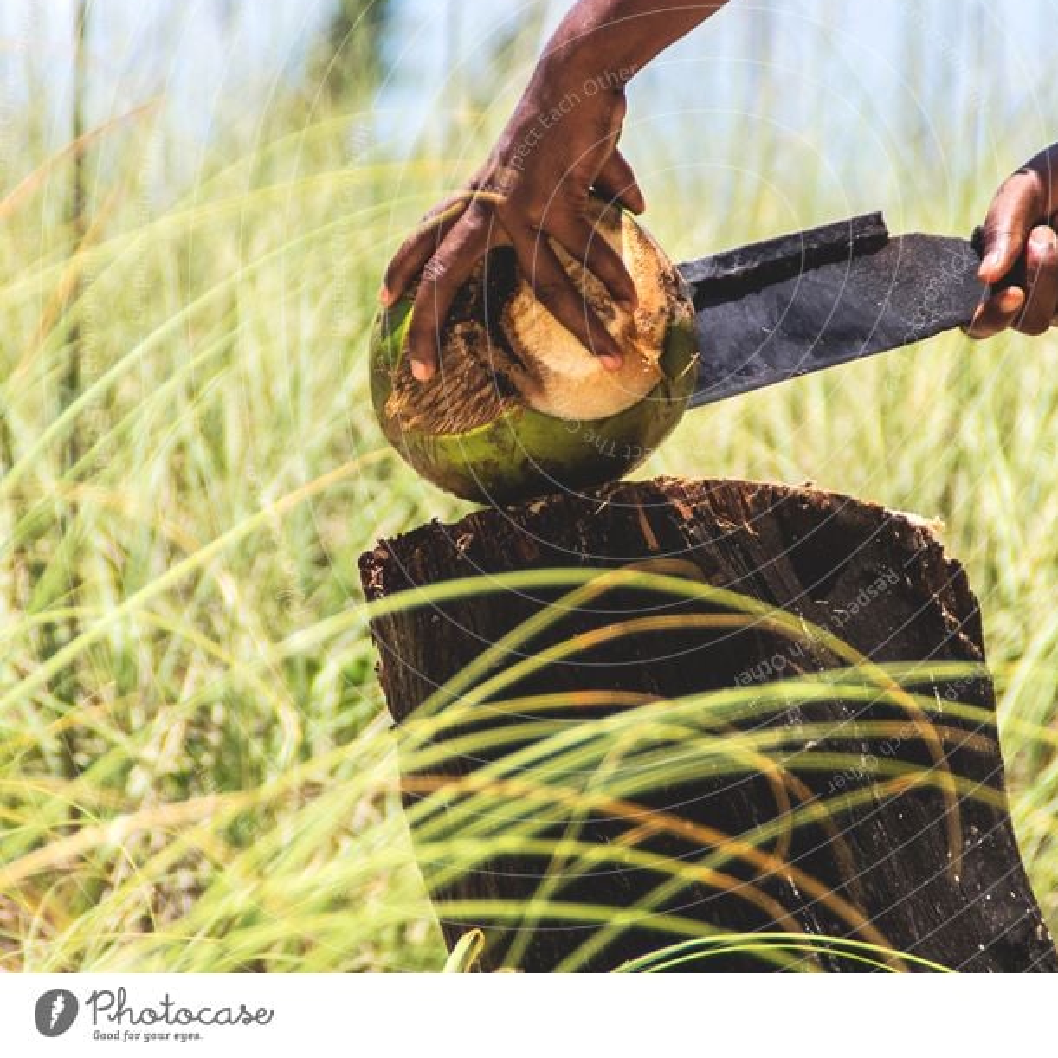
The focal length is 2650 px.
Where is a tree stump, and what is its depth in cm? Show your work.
Pixel: (703, 733)
Edges: (376, 639), (1010, 826)
Size in the image = sqrt((1010 - 376)^2 + (826 - 639)^2) = 661 px
Actual size: about 39.3 cm
Depth = focal length * actual size / size in the image = 2650 * 39.3 / 661 = 157.6 cm
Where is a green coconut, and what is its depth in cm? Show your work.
Pixel: (541, 378)
Edges: (385, 433), (690, 322)
Size in the image = sqrt((690 - 385)^2 + (433 - 322)^2) = 325 px
Actual size: about 18.3 cm
Depth = focal length * actual size / size in the image = 2650 * 18.3 / 325 = 149.2 cm
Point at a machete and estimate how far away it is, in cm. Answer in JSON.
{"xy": [887, 288], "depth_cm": 163.6}
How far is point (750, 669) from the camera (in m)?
1.567
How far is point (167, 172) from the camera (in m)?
2.149
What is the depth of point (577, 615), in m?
1.562
